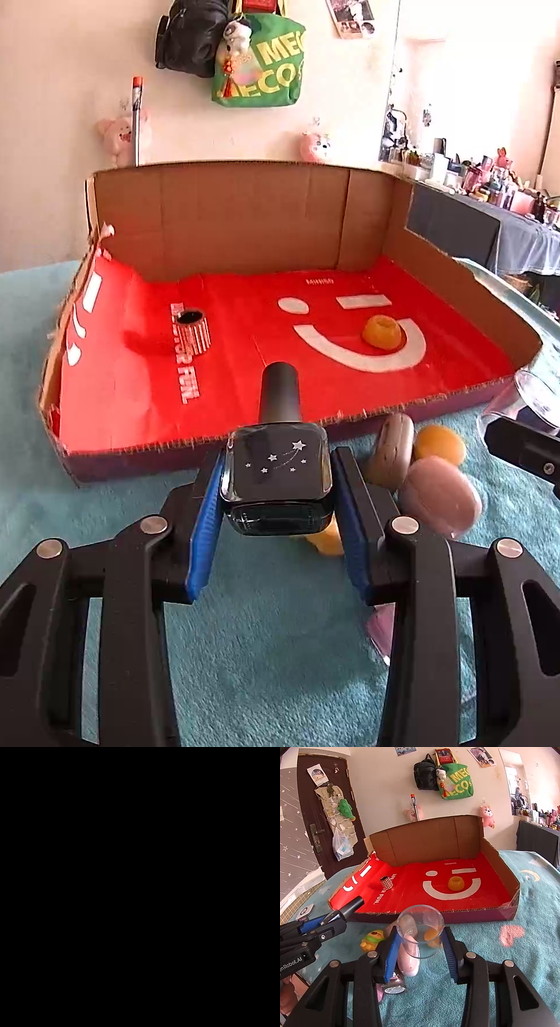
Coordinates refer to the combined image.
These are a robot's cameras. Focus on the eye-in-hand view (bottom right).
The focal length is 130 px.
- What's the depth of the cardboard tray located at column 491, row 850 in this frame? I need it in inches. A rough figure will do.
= 10
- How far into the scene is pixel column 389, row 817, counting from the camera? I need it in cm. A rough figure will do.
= 133
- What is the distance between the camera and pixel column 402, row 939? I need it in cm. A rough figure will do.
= 10
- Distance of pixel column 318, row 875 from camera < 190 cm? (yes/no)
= Yes.
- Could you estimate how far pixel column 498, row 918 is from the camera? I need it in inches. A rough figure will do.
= 7
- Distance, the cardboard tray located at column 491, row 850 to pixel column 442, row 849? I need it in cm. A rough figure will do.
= 17
